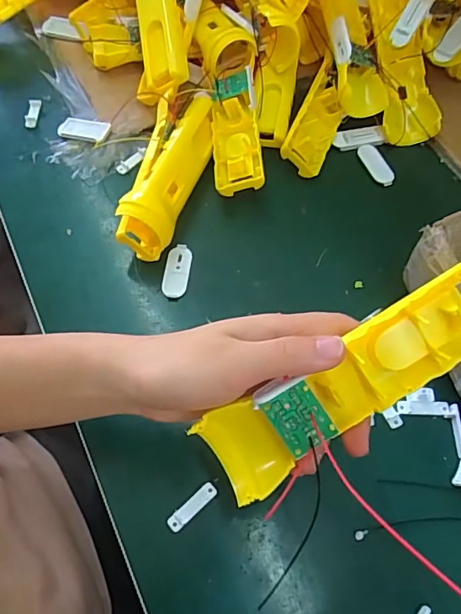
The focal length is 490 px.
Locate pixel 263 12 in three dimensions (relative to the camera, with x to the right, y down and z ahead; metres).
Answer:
(0.031, -0.273, 0.453)

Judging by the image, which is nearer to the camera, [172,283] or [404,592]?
[404,592]

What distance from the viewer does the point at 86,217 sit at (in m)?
0.432

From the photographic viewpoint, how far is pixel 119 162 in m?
0.464

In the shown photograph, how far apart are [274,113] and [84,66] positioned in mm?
218

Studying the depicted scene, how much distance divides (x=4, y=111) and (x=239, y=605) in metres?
0.498

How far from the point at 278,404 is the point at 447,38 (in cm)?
40.9

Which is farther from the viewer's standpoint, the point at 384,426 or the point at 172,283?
the point at 172,283

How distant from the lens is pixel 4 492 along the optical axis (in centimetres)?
37.7

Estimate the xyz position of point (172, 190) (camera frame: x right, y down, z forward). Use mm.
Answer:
(-49, -97, 406)

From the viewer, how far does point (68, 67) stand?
53.0cm

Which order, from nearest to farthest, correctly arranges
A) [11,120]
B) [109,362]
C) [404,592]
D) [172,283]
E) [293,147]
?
[109,362] → [404,592] → [172,283] → [293,147] → [11,120]

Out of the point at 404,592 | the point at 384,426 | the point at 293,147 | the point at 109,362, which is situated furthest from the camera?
the point at 293,147

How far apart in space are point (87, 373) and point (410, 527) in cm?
23.1

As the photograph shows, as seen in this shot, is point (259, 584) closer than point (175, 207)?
Yes

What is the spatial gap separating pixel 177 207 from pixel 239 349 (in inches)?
8.28

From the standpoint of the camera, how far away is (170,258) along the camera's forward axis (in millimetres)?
415

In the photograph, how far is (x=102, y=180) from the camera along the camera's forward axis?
0.454 m

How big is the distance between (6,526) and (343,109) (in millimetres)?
460

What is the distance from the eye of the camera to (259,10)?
457 mm

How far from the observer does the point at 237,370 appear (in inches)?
9.00

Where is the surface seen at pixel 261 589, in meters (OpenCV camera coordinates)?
(0.019, 0.176, 0.305)

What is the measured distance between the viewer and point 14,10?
526mm
